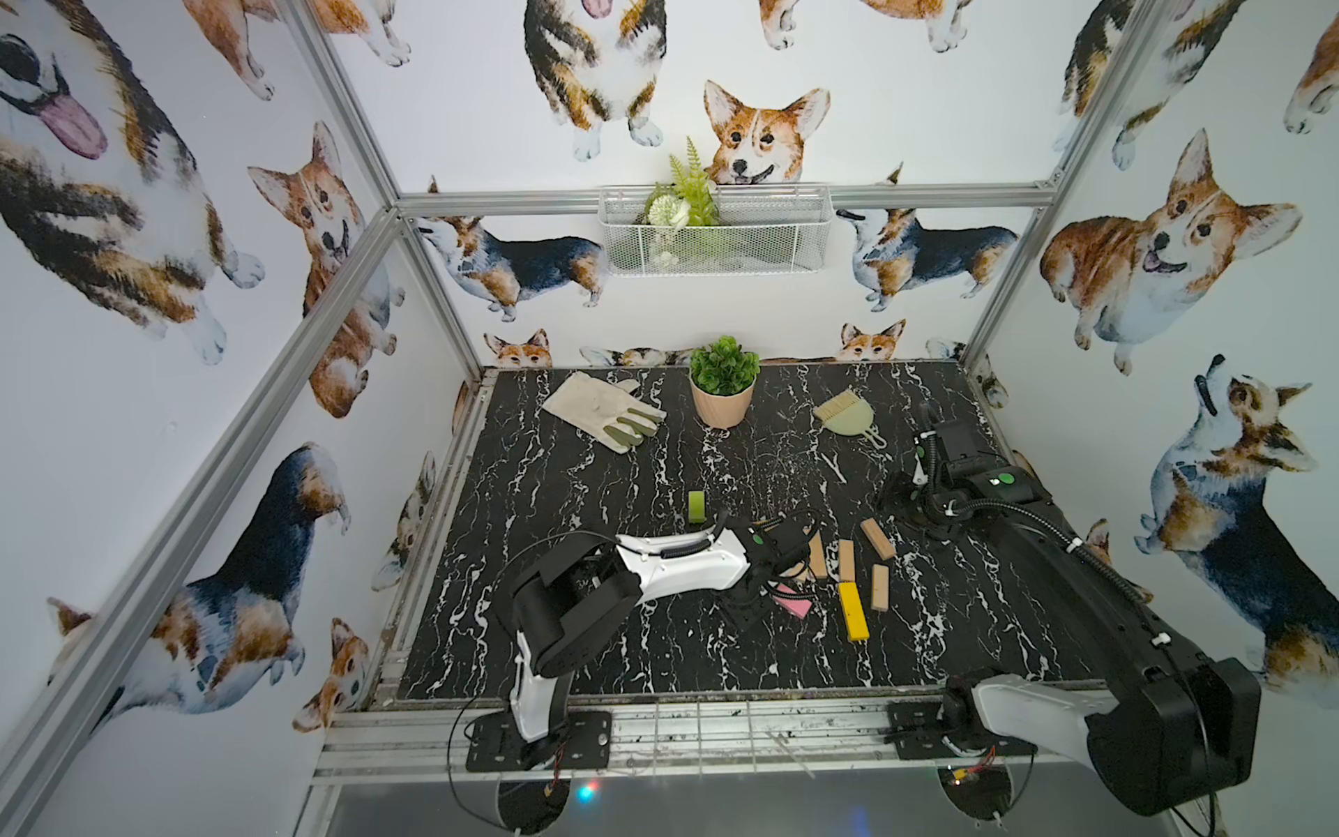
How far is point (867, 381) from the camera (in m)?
1.215
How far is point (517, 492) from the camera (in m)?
1.032
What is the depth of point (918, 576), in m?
0.912
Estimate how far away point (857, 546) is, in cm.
94.2
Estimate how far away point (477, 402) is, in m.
1.209
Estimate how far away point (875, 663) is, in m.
0.821
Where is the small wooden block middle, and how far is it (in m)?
(846, 549), 0.935 m
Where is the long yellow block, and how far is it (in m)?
(856, 624), 0.852 m
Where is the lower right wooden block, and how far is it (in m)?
(881, 573), 0.908 m
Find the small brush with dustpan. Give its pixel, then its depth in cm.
(847, 413), 114.2 cm
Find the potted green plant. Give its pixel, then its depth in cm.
(722, 376), 103.6 cm
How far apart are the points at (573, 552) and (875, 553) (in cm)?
62.6
